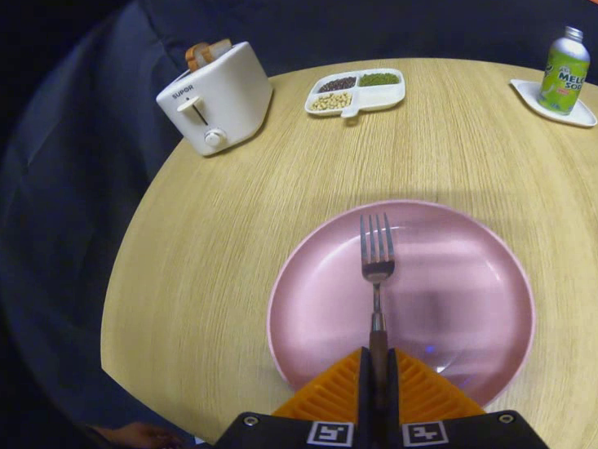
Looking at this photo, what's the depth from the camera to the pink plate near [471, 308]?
0.163 m.
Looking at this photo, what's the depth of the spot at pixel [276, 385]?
0.198 m.
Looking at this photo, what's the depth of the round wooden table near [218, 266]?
0.296 m.
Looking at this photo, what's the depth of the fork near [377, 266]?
0.192 m.
